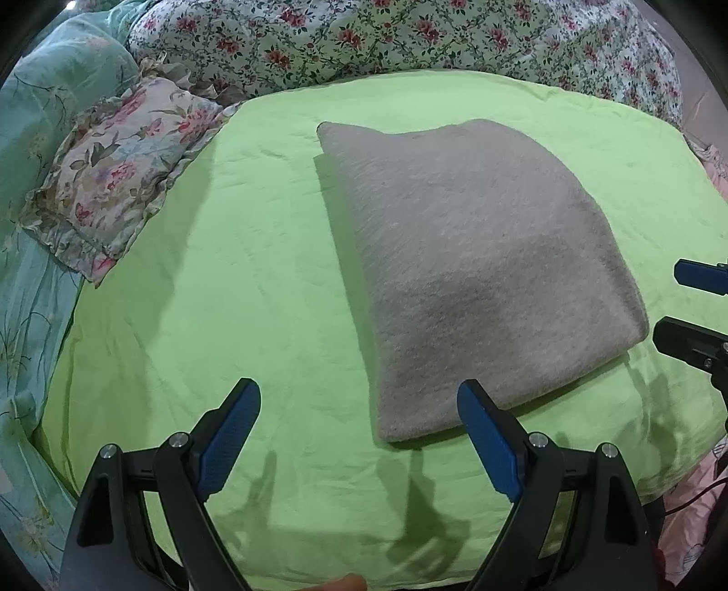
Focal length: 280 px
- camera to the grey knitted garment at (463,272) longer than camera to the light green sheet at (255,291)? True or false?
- False.
